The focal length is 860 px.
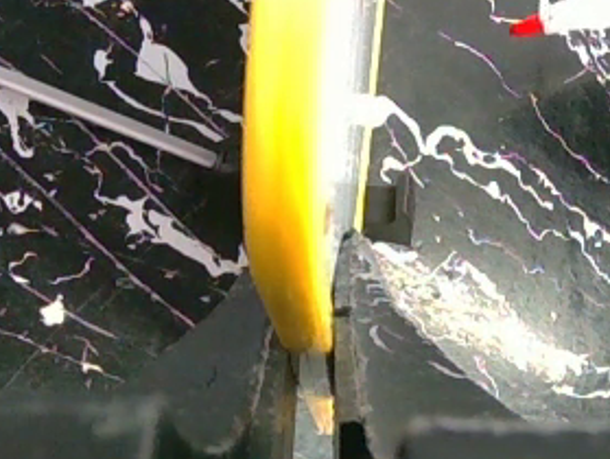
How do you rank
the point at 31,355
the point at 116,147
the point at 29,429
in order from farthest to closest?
the point at 116,147, the point at 31,355, the point at 29,429

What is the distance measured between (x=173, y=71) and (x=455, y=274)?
0.134 metres

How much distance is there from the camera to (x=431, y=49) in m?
0.336

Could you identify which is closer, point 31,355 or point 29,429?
point 29,429

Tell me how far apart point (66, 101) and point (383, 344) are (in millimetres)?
155

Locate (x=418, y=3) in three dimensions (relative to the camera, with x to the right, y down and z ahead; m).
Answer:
(0.046, -0.091, 0.336)

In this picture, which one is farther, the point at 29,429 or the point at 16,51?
the point at 16,51

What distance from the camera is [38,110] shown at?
8.91 inches

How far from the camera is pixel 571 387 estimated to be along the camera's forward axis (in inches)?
14.11

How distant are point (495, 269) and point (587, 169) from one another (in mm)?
93

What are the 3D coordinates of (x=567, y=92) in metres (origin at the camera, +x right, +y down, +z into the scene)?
(0.124, -0.065, 0.397)

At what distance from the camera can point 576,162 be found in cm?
39.0

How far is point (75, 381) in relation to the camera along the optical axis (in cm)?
22.3

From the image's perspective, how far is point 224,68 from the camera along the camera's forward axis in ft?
0.881

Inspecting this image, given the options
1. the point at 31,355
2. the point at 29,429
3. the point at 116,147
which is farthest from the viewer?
the point at 116,147

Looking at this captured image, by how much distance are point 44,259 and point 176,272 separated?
0.128 feet

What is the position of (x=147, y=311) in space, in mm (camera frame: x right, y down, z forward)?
(-43, 22, 238)

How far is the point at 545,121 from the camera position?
0.380 metres

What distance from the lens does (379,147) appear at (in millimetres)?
308

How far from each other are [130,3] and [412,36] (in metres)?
0.125

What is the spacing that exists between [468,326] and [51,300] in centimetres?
16.3

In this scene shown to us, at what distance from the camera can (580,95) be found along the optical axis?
0.404 metres

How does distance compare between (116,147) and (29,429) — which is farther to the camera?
(116,147)
